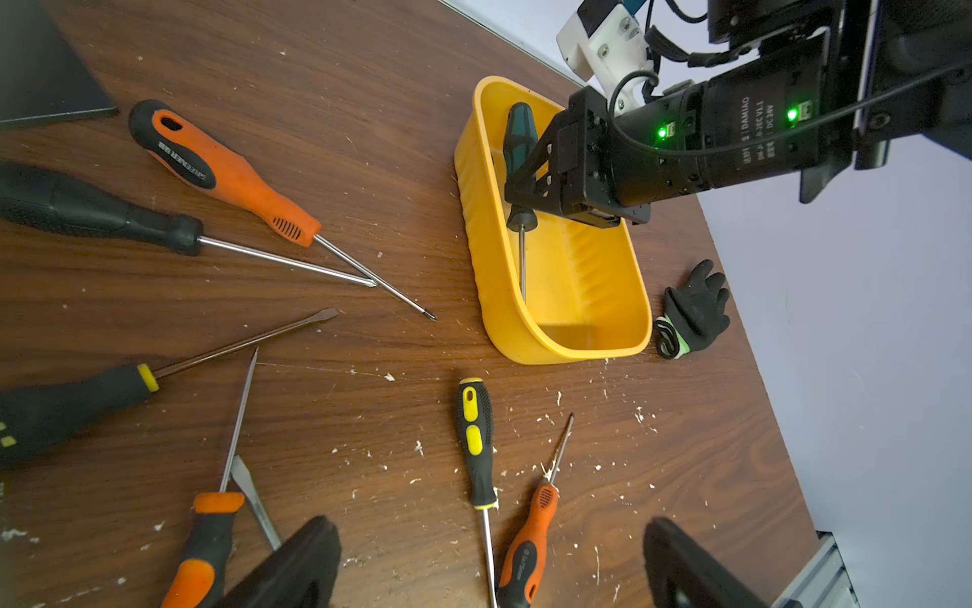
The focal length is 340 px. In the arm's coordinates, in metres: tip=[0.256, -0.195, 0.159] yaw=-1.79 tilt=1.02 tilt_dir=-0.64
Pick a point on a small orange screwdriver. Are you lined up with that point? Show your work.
Small orange screwdriver: pixel (524, 562)
Going straight down, the gripper lands at: (356, 508)
Gap right in the picture ≈ 0.109 m
Gap up in the picture ≈ -0.032 m
Picture right, in the arm's axes = (cos(yaw), sin(yaw)) = (cos(-1.79), sin(-1.79)) = (-0.217, -0.976)
Picture up, in the arm's axes = (-sin(yaw), cos(yaw)) = (0.976, -0.217)
Move = gap right × picture right + gap up × picture up = 0.109 × (-0.217, -0.976) + (-0.032) × (0.976, -0.217) = (-0.055, -0.099) m
Goal = tip + move = (0.256, -0.195) + (-0.055, -0.099) = (0.201, -0.294) m
Length of the move = √((-0.055)² + (-0.099)²) = 0.113 m
Lined up (within 0.02 m)? 0.113 ≥ 0.02, so no
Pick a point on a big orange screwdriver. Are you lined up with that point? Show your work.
Big orange screwdriver: pixel (204, 163)
Going straight down, the gripper lands at: (356, 508)
Gap right in the picture ≈ -0.116 m
Gap up in the picture ≈ 0.168 m
Picture right, in the arm's axes = (cos(yaw), sin(yaw)) = (cos(-1.79), sin(-1.79)) = (-0.217, -0.976)
Picture up, in the arm's axes = (-sin(yaw), cos(yaw)) = (0.976, -0.217)
Move = gap right × picture right + gap up × picture up = -0.116 × (-0.217, -0.976) + 0.168 × (0.976, -0.217) = (0.189, 0.077) m
Goal = tip + move = (0.256, -0.195) + (0.189, 0.077) = (0.445, -0.118) m
Length of the move = √(0.189² + 0.077²) = 0.204 m
Lined up (within 0.02 m)? 0.204 ≥ 0.02, so no
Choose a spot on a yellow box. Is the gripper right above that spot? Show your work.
Yellow box: pixel (582, 317)
Going straight down, the gripper lands at: (356, 508)
Gap right in the picture ≈ 0.209 m
Gap up in the picture ≈ 0.167 m
Picture right, in the arm's axes = (cos(yaw), sin(yaw)) = (cos(-1.79), sin(-1.79)) = (-0.217, -0.976)
Picture up, in the arm's axes = (-sin(yaw), cos(yaw)) = (0.976, -0.217)
Move = gap right × picture right + gap up × picture up = 0.209 × (-0.217, -0.976) + 0.167 × (0.976, -0.217) = (0.118, -0.240) m
Goal = tip + move = (0.256, -0.195) + (0.118, -0.240) = (0.374, -0.435) m
Length of the move = √(0.118² + (-0.240)²) = 0.267 m
Lined up (within 0.02 m)? 0.267 ≥ 0.02, so no
